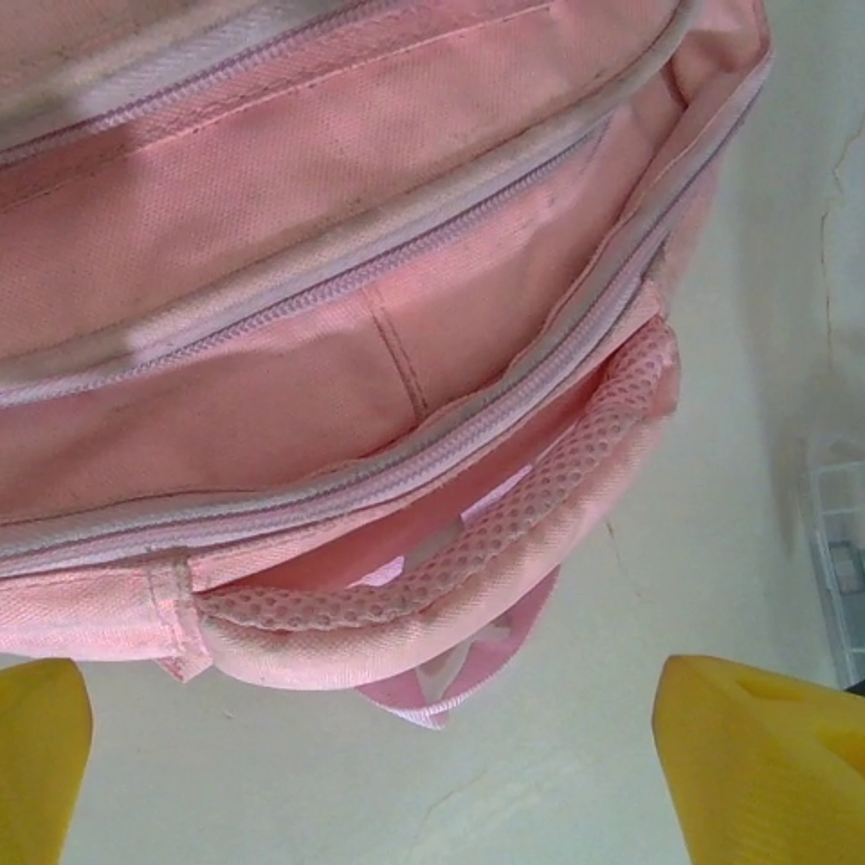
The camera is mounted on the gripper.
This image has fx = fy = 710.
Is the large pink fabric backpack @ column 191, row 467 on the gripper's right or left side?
I'd say left.
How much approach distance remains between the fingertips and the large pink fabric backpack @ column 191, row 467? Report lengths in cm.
5.3 centimeters along the approach axis.
